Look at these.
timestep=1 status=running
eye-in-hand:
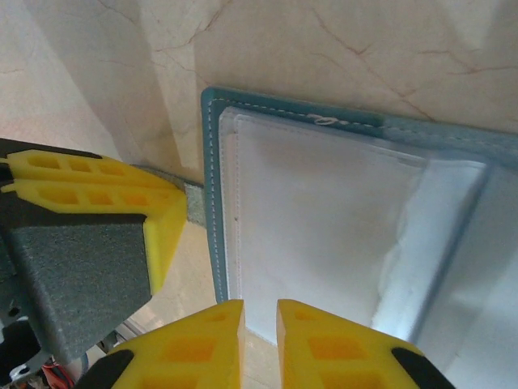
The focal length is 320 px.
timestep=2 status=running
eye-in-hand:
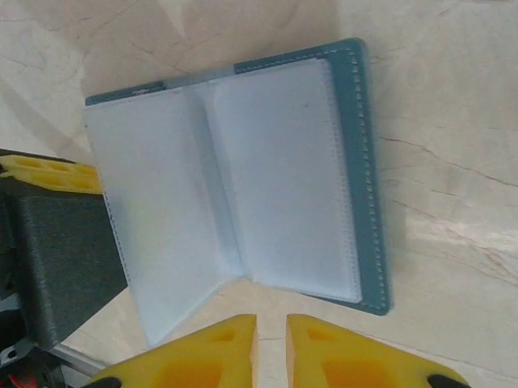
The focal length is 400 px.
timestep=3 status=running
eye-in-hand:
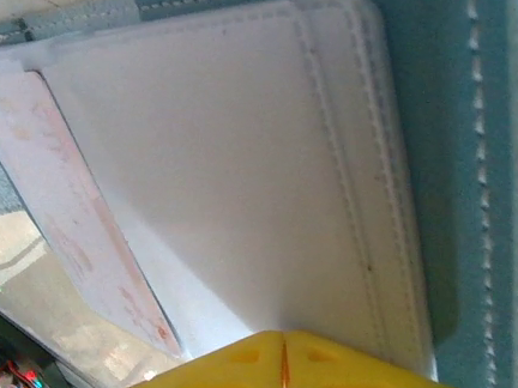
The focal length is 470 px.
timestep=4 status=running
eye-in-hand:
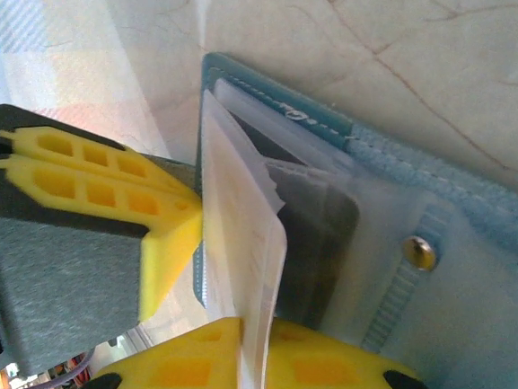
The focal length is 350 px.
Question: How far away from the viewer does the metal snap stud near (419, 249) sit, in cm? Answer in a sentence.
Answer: The camera is 6.4 centimeters from the metal snap stud near (419, 249).

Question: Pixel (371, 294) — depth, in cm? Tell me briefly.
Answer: 7.4 centimeters.

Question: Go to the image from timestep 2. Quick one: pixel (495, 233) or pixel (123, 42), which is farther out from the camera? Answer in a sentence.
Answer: It's pixel (123, 42).

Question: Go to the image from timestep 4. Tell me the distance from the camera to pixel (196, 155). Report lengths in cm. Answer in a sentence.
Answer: The camera is 11.9 centimeters from pixel (196, 155).

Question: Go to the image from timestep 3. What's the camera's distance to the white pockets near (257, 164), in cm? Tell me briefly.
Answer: Roughly 7.4 centimeters from the viewpoint.

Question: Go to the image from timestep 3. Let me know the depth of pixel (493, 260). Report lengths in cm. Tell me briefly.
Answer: Around 6.5 centimeters.

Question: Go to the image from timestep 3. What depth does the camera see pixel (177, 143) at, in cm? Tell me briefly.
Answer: Roughly 8.3 centimeters.

